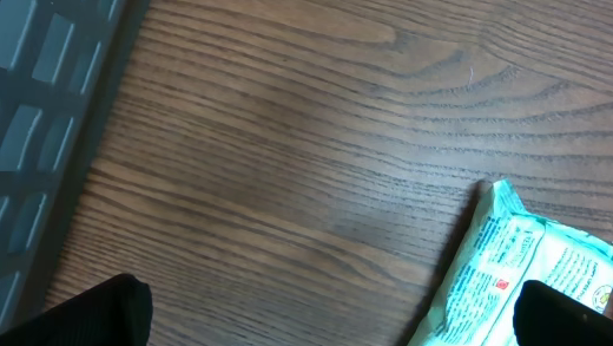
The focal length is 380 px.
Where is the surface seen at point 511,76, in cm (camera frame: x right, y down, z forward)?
(11.6, -5.5, 20.8)

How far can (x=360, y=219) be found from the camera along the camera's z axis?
21.2cm

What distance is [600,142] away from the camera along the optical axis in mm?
203

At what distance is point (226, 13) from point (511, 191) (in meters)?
0.18

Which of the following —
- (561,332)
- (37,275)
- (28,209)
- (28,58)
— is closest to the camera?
(561,332)

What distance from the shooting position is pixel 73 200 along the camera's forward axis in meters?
0.22

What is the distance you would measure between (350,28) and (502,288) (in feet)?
0.52

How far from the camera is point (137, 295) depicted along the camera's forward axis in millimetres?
97

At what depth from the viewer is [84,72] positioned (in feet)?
0.58

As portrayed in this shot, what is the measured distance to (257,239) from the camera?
21.6 cm

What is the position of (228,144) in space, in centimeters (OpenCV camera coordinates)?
(-4.4, -1.6, 21.9)

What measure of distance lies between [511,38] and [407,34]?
59 mm

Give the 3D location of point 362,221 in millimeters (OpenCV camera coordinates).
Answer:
(31, 27, 212)

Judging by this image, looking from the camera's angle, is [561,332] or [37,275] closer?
[561,332]

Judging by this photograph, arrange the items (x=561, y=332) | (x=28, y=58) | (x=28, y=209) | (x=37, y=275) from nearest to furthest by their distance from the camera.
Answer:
1. (x=561, y=332)
2. (x=28, y=58)
3. (x=28, y=209)
4. (x=37, y=275)

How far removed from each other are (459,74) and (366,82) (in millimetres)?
53

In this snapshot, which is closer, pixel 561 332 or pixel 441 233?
pixel 561 332

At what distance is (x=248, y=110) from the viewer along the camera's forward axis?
21.9 cm

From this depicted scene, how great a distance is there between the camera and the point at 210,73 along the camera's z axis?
0.22 meters

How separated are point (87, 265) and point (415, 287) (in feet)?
0.60

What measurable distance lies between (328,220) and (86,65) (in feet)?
0.46

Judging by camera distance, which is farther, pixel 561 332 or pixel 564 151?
pixel 564 151

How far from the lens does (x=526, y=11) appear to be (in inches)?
8.21
